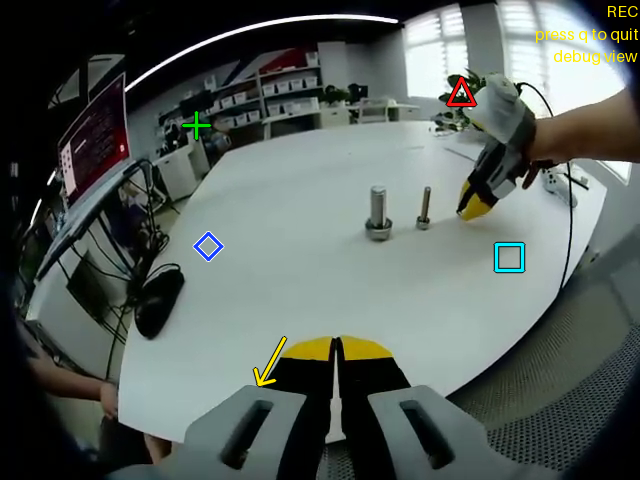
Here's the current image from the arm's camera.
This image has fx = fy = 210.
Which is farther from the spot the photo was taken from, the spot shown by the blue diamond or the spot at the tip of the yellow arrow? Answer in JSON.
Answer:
{"estimate": "spot shown by the blue diamond"}
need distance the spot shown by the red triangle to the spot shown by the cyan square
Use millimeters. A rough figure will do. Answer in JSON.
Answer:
{"estimate_mm": 946}
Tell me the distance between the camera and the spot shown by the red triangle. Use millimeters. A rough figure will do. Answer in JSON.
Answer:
{"estimate_mm": 660}
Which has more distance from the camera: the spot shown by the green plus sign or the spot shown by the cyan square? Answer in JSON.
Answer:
{"estimate": "spot shown by the green plus sign"}
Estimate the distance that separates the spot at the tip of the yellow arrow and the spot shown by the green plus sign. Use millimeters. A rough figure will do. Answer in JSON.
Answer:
{"estimate_mm": 4367}
